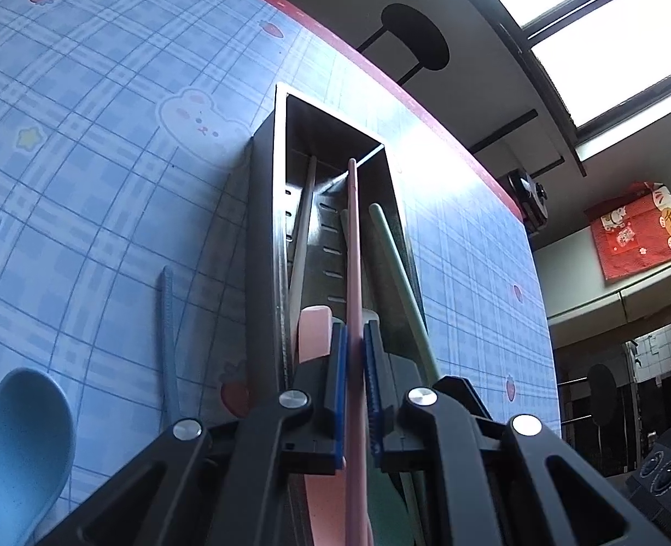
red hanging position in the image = (637, 229)
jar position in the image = not in this picture
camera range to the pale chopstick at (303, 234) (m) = 0.20
